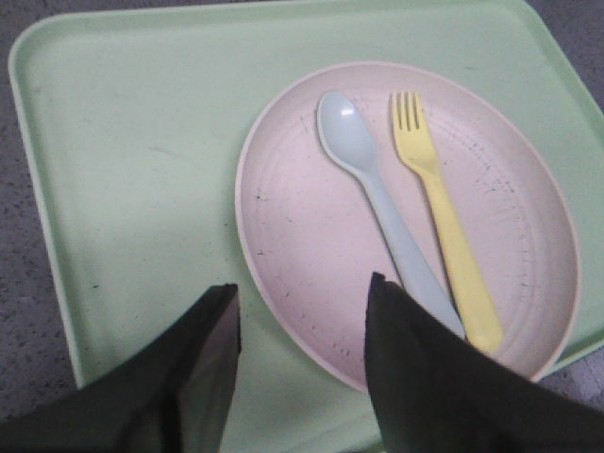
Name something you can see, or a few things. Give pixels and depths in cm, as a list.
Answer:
- plate (311, 237): 25.2 cm

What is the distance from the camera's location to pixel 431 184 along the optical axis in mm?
284

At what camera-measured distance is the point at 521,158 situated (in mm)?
296

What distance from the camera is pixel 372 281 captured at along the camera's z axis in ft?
0.39

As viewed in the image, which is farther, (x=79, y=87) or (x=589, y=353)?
(x=589, y=353)

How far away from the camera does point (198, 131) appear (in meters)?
0.26

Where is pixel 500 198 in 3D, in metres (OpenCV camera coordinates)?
(0.127, -0.004, 0.299)

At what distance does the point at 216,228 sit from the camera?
242 mm

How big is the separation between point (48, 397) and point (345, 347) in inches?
5.13

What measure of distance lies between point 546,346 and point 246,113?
0.21 meters

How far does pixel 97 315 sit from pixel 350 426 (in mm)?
128

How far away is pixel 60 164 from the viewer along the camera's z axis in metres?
0.23

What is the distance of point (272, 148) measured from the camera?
259 mm

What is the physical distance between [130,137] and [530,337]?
0.24 meters

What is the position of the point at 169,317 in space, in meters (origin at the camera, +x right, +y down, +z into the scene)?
(-0.063, 0.053, 0.219)

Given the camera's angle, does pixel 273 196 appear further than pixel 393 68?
No

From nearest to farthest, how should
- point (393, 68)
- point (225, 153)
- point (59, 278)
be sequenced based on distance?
point (59, 278) → point (225, 153) → point (393, 68)

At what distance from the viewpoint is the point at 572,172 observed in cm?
33.3
